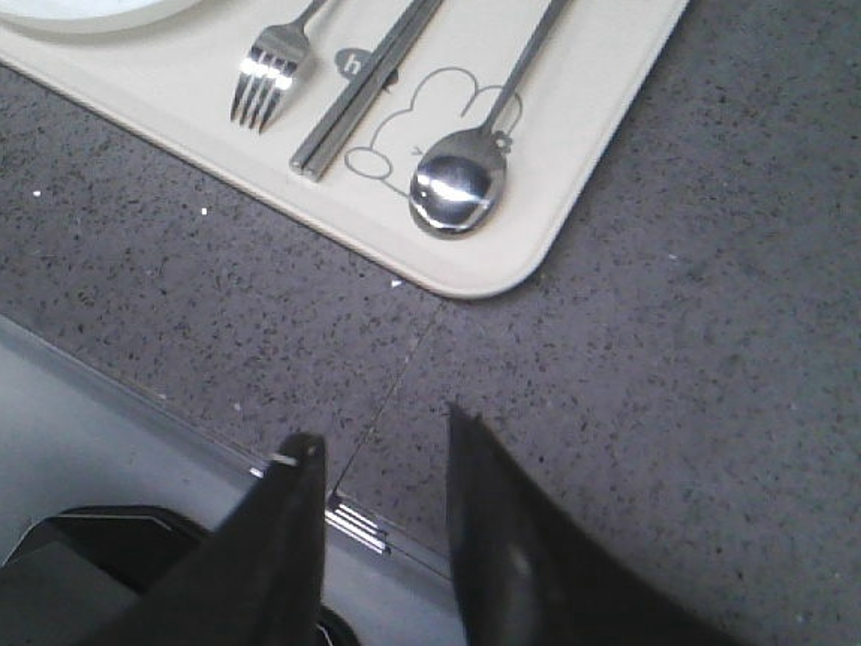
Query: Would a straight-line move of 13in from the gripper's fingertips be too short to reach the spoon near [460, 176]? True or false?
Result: False
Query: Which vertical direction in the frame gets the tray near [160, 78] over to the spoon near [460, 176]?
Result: Down
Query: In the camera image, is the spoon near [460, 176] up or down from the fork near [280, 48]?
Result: Down
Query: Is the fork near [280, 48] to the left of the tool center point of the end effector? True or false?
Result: True
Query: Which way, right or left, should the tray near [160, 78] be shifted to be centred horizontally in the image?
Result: Right
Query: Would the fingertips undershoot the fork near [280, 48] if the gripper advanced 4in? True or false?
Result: True
